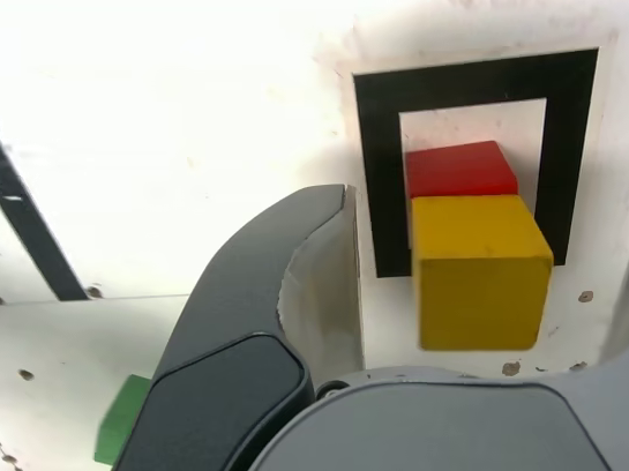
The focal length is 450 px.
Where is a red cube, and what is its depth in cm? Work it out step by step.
Position in the image: (458, 169)
Opposite edges: (407, 172), (509, 167)
Size in the image = √((509 − 407)² + (172 − 167)²) = 102 px
True size ≈ 4.0 cm
Depth = focal length × true size ÷ size in the image = 450 × 4.0 ÷ 102 = 17.6 cm
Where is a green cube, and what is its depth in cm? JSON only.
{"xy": [121, 419], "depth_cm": 27.2}
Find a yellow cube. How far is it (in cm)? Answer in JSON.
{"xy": [480, 268], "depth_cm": 13.5}
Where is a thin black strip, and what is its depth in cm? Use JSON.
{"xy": [25, 215], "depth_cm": 23.3}
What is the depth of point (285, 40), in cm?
18.1
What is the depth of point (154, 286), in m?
0.25
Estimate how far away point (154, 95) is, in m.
0.20
